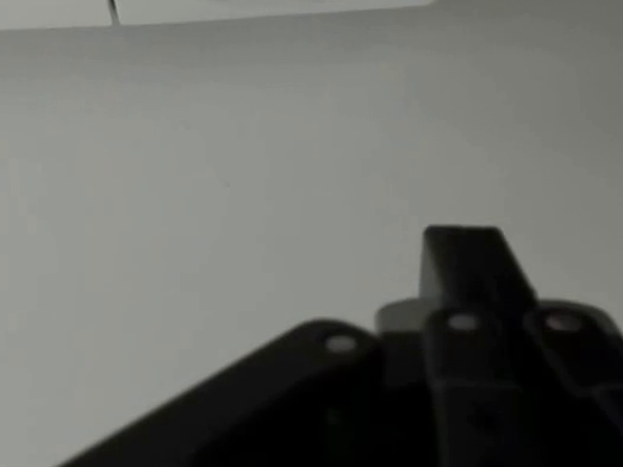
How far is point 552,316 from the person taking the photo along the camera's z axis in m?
0.13

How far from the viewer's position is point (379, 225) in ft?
0.87

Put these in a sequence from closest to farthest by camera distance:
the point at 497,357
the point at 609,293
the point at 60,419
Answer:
the point at 497,357
the point at 60,419
the point at 609,293

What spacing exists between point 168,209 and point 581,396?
17.1cm

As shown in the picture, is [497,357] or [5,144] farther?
[5,144]

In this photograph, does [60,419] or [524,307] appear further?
[60,419]

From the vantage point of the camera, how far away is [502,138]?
0.901ft

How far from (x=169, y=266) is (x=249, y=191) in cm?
3.3

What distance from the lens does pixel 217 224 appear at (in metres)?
0.26

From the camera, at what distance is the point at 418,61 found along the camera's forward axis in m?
0.28

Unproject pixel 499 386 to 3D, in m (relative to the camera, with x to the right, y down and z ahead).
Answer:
(0.023, 0.018, 0.106)

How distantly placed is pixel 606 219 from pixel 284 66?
11.1 cm

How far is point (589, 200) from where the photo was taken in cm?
27.4

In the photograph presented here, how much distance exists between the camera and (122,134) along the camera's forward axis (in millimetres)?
262

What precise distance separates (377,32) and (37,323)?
0.447ft

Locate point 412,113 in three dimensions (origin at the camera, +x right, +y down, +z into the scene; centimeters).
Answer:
(3.2, -3.8, 27.3)

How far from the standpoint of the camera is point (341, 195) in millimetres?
266

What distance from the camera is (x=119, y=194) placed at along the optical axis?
25.8 centimetres

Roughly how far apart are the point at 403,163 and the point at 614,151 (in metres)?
0.07

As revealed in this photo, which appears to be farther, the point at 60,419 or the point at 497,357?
the point at 60,419

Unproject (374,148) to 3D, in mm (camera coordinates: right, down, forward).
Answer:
(19, -27, 270)

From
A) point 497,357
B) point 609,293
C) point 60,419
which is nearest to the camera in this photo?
point 497,357

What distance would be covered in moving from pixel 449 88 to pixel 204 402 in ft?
0.62
